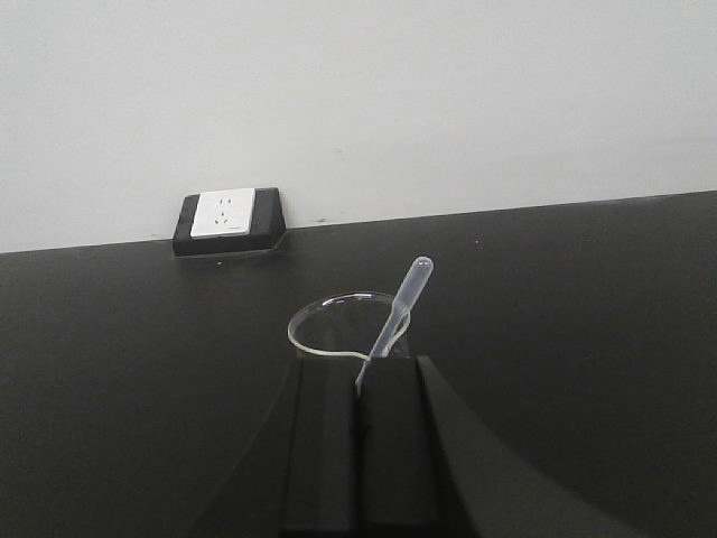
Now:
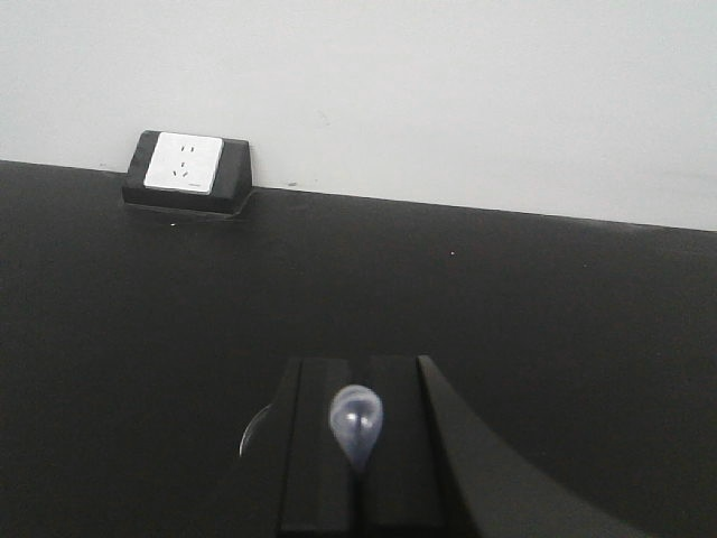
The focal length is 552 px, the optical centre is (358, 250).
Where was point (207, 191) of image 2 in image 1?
[246, 230]
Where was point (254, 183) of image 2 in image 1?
[287, 225]
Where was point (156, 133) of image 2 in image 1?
[197, 195]
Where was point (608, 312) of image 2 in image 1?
[632, 257]
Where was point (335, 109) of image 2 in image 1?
[348, 143]
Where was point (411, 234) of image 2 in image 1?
[435, 236]
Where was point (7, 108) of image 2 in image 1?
[68, 199]
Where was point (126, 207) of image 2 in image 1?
[177, 260]
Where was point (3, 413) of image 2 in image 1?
[88, 399]
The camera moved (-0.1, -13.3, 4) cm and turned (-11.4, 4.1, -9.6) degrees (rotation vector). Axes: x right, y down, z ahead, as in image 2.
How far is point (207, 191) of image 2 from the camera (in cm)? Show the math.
Same point in image 1: (246, 230)
Lens distortion: small
Corrected for the turn = (246, 230) rotated by (11.4, -4.1, 9.6) degrees = (215, 94)
Disparity in y = 94 - 191 = -97 px
Pixels from centre = 94 - 250 = -156 px
Depth = (focal length * move down - pixels from centre * move ahead) / disparity = (552 * (-13.3) - (-156) * 4) / (-97) = (-7341.6 - (-624)) / (-97) = -6717.6 / (-97) = 69.3 cm
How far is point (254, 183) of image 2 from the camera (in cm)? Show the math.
Same point in image 1: (287, 225)
Lens distortion: small
Corrected for the turn = (287, 225) rotated by (11.4, -4.1, 9.6) degrees = (258, 96)
Disparity in y = 96 - 183 = -87 px
Pixels from centre = 96 - 250 = -154 px
Depth = (focal length * move down - pixels from centre * move ahead) / disparity = (552 * (-13.3) - (-154) * 4) / (-87) = (-7341.6 - (-616)) / (-87) = -6725.6 / (-87) = 77.3 cm
